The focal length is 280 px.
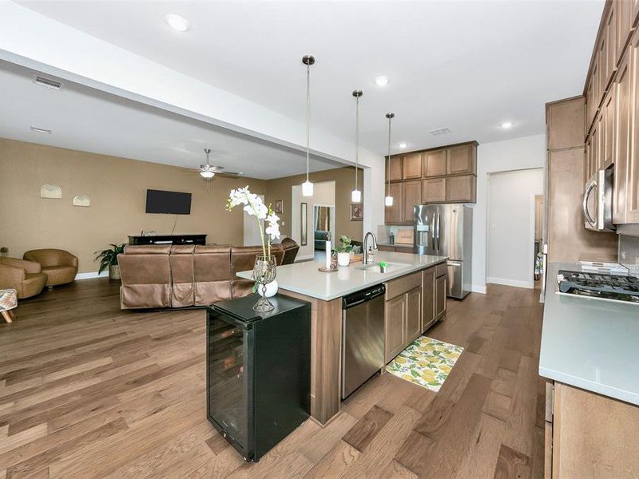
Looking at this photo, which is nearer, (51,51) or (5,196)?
(51,51)

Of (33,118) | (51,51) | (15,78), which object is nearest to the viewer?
(51,51)

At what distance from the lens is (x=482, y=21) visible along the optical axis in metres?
2.04

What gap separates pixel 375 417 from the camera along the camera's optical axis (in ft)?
6.21

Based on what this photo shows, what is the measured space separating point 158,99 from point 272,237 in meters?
2.14

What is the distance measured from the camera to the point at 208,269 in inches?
163

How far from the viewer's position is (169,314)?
410 cm

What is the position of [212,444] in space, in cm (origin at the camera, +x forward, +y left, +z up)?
(171, 64, -124)

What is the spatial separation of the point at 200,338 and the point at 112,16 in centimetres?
302

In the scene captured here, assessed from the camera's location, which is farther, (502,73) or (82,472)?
(502,73)

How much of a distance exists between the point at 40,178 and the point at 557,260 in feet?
29.3

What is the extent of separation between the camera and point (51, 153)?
603 centimetres

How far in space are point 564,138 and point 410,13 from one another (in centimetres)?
227

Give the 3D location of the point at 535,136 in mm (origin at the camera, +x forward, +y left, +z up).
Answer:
(4510, -3681, 1741)

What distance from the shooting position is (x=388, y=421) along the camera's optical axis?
6.07ft

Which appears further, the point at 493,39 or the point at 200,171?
the point at 200,171

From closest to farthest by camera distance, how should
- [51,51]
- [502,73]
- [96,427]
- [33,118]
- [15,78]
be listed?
[96,427], [51,51], [502,73], [15,78], [33,118]

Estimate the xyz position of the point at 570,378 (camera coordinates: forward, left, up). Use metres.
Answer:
(0.75, -0.72, -0.40)

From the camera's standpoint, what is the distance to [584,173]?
266 centimetres

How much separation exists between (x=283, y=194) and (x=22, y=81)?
6.26 meters

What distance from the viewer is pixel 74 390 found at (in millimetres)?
2280

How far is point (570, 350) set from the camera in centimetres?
90

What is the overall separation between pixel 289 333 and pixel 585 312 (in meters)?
1.53
